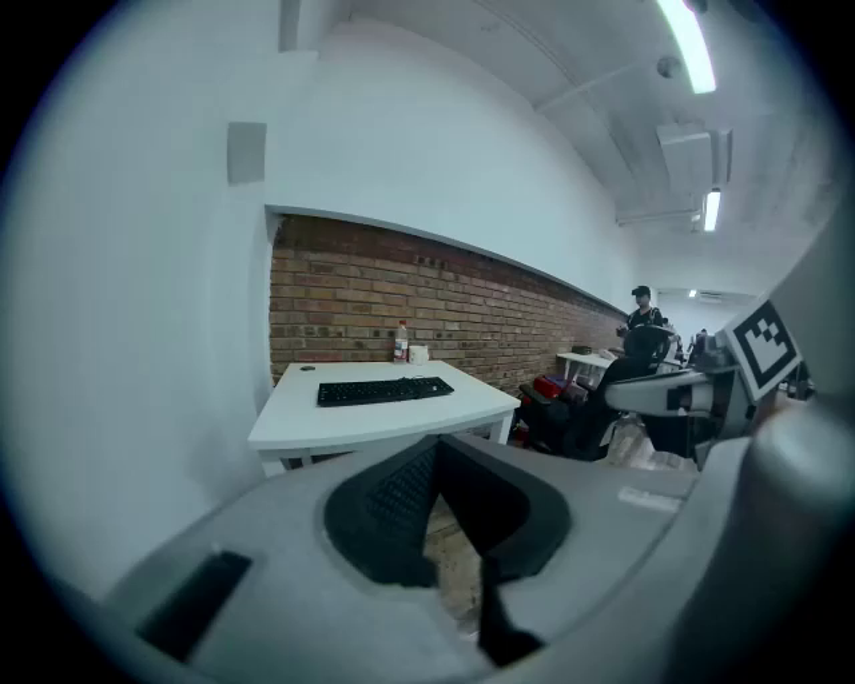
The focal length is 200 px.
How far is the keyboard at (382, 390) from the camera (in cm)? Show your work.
Actual size ≈ 43.7 cm
Edges: (316, 395), (451, 386)
Apparent size = √((451 − 316)² + (395 − 386)²) = 135 px
Distance = focal length × actual size ÷ apparent size = 200 × 43.7 ÷ 135 = 64.7 cm
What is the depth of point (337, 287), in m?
0.875
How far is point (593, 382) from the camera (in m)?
1.598
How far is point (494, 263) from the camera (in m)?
1.286
